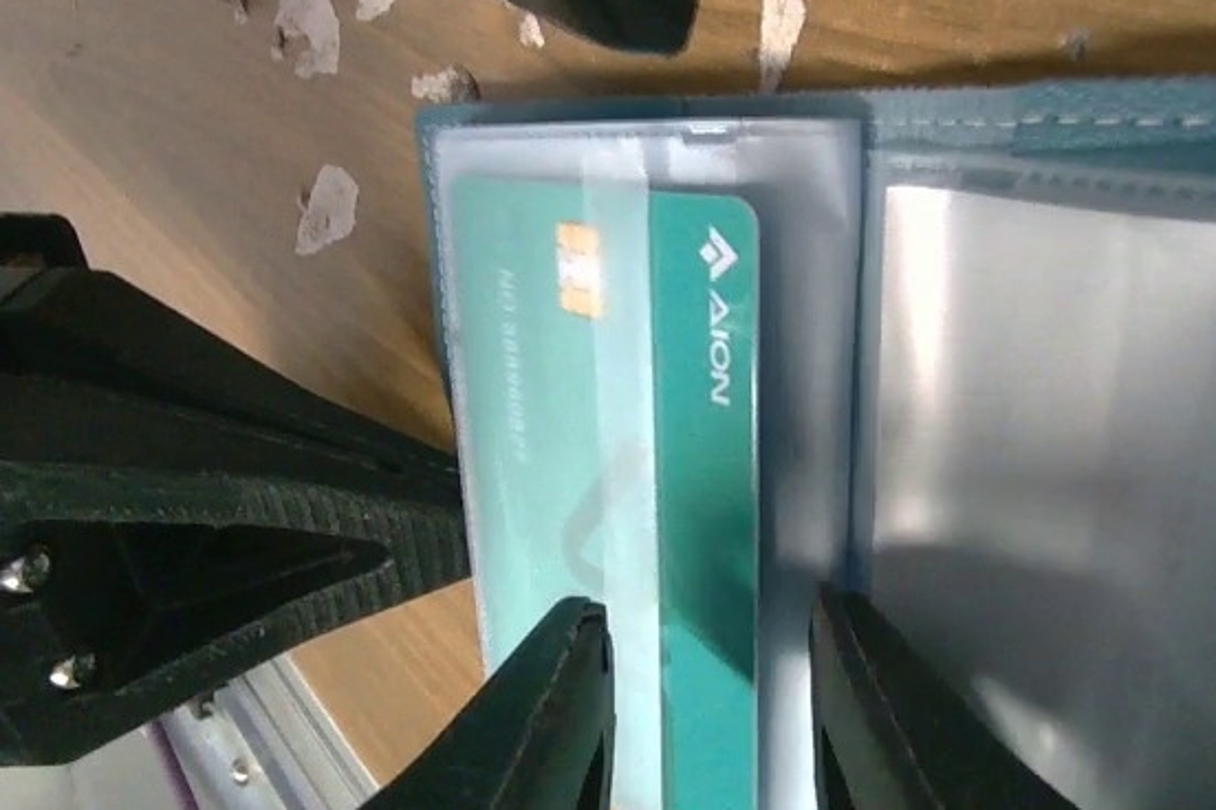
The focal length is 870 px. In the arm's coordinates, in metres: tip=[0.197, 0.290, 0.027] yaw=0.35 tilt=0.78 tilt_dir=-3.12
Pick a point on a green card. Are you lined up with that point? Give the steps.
Green card: at (604, 300)
Going straight down, the gripper lands at: (729, 632)
Gap right in the picture ≈ -0.018 m
Gap up in the picture ≈ 0.036 m
Picture right, in the arm's axes = (cos(yaw), sin(yaw)) = (cos(0.35), sin(0.35)) = (0.939, 0.343)
Picture up, in the arm's axes = (-sin(yaw), cos(yaw)) = (-0.343, 0.939)
Move = gap right · picture right + gap up · picture up = -0.018 · (0.939, 0.343) + 0.036 · (-0.343, 0.939) = (-0.029, 0.028) m
Target = tip + move = (0.197, 0.290) + (-0.029, 0.028) = (0.168, 0.318) m
Length of the move = √((-0.029)² + 0.028²) = 0.040 m
Lined up (within 0.02 m)? 0.040 ≥ 0.02, so no
